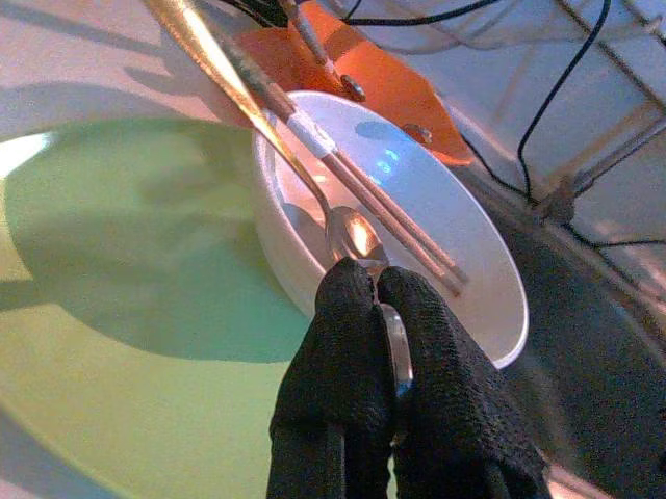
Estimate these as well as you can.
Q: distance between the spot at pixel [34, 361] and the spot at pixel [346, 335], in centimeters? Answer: 10.9
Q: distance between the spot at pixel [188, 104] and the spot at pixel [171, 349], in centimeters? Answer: 18.1
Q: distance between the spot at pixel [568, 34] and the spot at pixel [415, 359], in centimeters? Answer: 54.5
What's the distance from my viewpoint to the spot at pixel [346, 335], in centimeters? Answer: 6.8
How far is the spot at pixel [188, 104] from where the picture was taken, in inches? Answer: 10.8
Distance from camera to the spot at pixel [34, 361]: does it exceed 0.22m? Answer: nope
